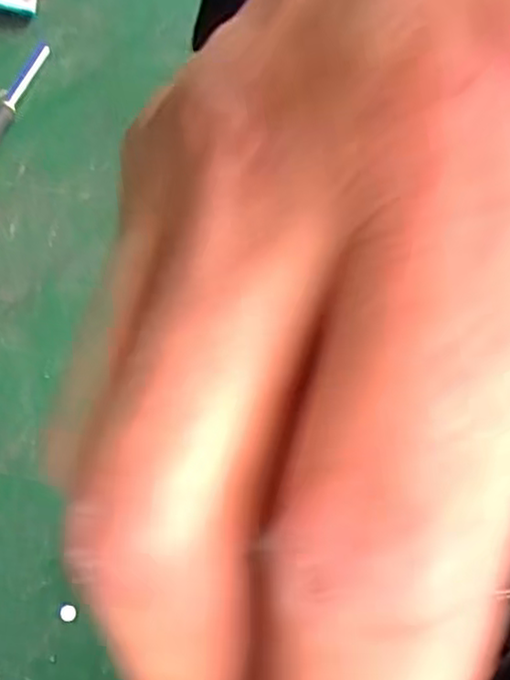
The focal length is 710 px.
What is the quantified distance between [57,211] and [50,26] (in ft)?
0.725

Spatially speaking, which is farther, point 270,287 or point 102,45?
point 102,45

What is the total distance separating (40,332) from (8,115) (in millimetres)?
236

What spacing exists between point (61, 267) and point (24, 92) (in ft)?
0.655

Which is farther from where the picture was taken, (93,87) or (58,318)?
(93,87)

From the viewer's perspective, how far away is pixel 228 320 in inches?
2.98

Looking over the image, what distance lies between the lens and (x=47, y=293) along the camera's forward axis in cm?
68.4

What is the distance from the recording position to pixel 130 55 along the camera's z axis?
784 mm

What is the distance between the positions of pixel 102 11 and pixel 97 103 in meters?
0.116

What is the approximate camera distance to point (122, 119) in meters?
0.738

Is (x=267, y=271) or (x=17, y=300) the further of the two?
(x=17, y=300)

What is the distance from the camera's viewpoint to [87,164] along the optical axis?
0.739m

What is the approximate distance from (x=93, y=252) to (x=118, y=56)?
8.96 inches

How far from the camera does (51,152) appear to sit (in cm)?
74.3

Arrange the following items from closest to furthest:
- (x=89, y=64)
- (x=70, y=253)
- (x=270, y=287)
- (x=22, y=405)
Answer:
(x=270, y=287) → (x=22, y=405) → (x=70, y=253) → (x=89, y=64)

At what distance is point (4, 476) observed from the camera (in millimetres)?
608

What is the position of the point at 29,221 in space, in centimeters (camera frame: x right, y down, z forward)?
(-22.4, -11.7, 71.2)

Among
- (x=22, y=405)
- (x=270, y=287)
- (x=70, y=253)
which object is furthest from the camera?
(x=70, y=253)

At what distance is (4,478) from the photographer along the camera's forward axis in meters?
0.607

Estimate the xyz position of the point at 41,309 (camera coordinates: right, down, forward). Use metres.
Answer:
(-0.205, -0.029, 0.679)

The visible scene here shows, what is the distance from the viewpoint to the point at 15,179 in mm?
730

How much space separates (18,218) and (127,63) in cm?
20.9

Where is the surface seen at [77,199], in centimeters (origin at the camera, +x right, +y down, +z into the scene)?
(-18.0, -14.0, 72.6)
